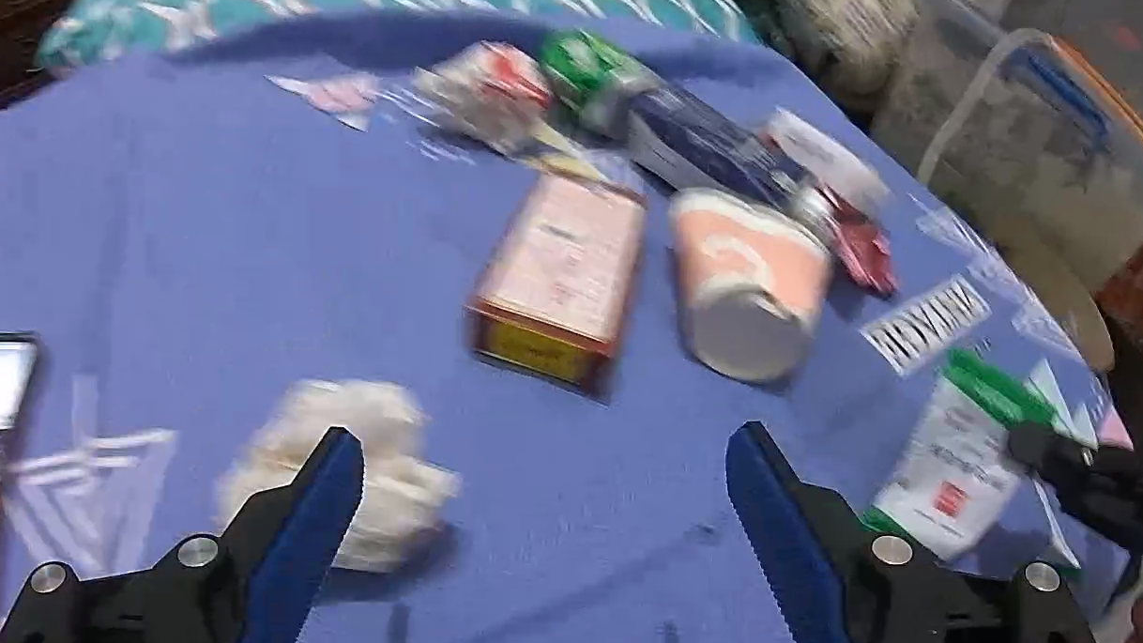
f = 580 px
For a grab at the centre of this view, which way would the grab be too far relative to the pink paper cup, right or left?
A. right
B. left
B
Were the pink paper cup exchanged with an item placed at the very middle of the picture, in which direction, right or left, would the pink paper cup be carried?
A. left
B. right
A
